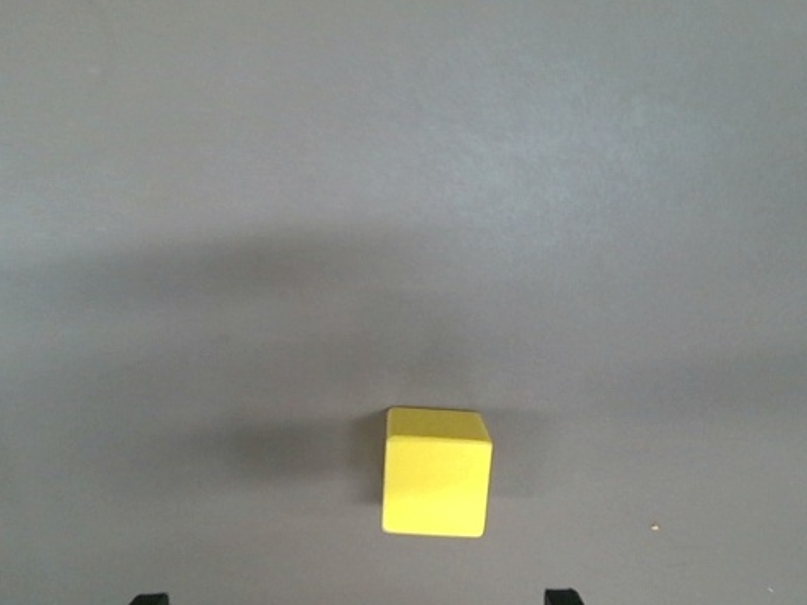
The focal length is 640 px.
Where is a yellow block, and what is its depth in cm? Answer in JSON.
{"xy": [437, 473], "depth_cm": 30.4}
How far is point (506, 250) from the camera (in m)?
0.322
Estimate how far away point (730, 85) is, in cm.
30.3
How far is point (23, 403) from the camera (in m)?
0.342
